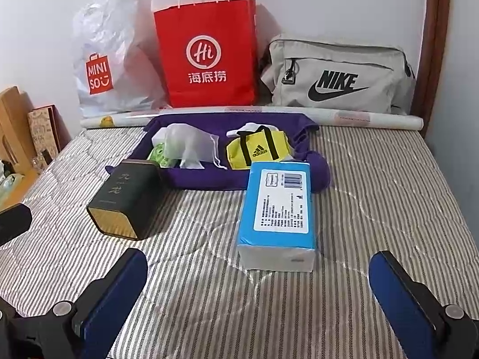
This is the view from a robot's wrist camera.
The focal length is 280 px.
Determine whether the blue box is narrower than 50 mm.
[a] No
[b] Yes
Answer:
a
